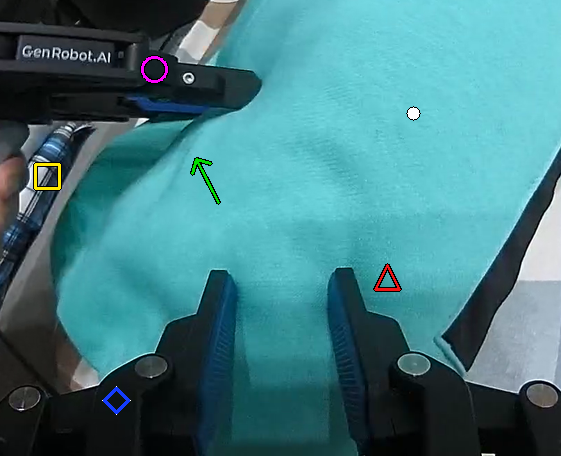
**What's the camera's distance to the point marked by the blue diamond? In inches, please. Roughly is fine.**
3 inches

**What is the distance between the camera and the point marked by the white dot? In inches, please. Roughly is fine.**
5 inches

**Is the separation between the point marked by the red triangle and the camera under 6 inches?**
yes

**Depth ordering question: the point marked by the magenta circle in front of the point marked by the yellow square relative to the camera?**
yes

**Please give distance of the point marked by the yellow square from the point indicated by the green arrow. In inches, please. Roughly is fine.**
12 inches

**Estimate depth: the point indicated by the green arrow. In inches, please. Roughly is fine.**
6 inches

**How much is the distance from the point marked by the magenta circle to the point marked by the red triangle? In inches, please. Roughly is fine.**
4 inches

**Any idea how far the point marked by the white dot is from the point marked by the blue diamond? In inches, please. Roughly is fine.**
4 inches

